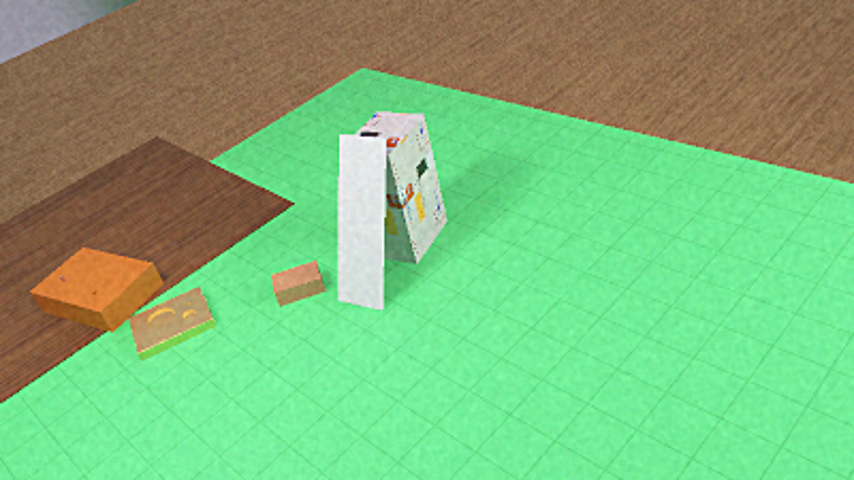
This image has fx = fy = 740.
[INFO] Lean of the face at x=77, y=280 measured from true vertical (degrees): 90 degrees
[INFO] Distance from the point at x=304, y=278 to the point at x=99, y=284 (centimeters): 24.8 centimetres
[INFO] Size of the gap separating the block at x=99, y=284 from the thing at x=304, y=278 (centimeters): 15.2 centimetres
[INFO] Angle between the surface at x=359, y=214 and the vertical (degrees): 27 degrees
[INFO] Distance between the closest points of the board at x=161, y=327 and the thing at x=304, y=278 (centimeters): 7.1 centimetres
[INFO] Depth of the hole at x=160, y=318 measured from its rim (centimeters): 0.5 centimetres
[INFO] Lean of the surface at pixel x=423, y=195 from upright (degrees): 0 degrees
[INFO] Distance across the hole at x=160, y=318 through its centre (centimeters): 3.2 centimetres
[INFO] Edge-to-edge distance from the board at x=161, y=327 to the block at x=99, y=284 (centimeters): 1.3 centimetres
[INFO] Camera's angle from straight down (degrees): 53 degrees
